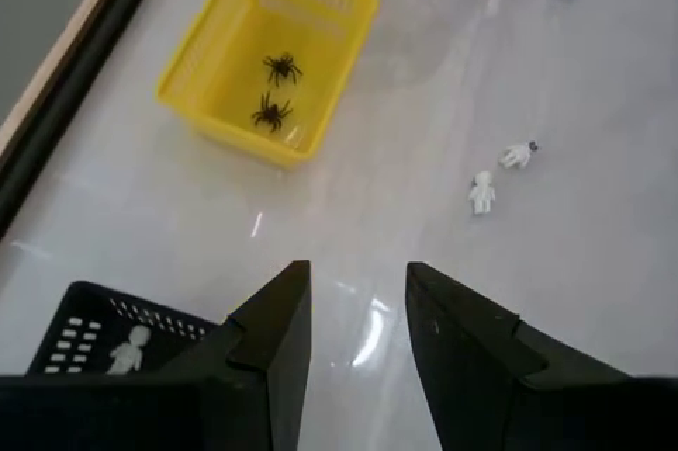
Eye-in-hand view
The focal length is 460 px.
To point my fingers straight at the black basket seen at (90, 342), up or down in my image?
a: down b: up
a
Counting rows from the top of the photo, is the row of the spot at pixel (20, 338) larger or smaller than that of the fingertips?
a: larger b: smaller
a
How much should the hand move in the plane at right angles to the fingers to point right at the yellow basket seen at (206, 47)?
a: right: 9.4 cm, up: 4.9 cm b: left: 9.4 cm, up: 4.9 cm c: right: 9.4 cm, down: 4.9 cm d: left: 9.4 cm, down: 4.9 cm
b
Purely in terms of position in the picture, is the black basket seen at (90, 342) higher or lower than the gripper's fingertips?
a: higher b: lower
b
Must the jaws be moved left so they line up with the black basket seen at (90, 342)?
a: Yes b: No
a
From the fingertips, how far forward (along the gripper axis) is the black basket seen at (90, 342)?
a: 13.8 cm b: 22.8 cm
a
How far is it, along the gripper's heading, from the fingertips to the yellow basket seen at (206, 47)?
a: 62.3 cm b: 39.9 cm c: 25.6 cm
c
